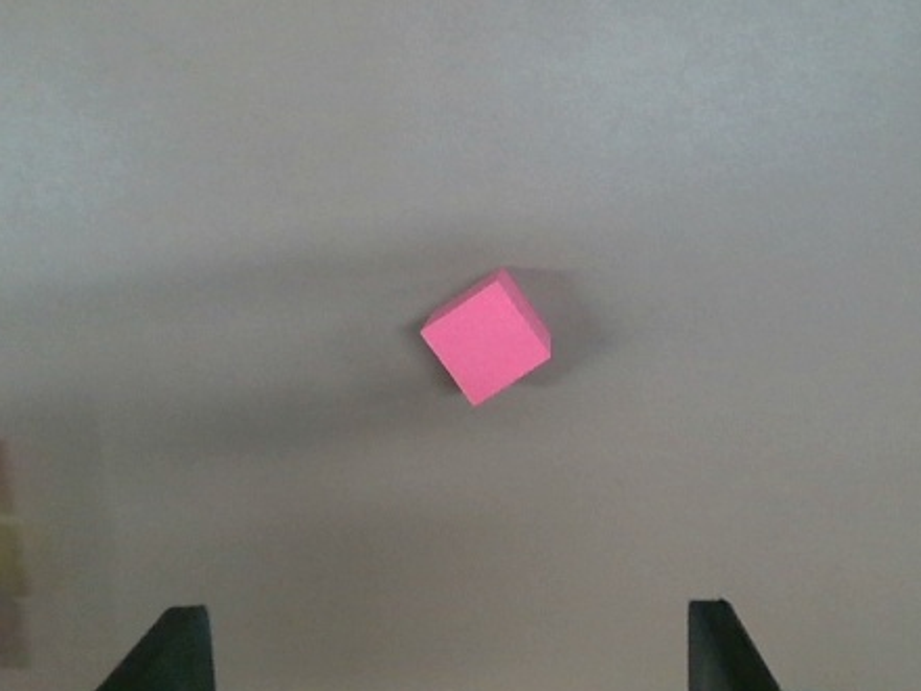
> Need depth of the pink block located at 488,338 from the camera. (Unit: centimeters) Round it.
approximately 51 centimeters
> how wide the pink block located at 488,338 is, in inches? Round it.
approximately 3 inches
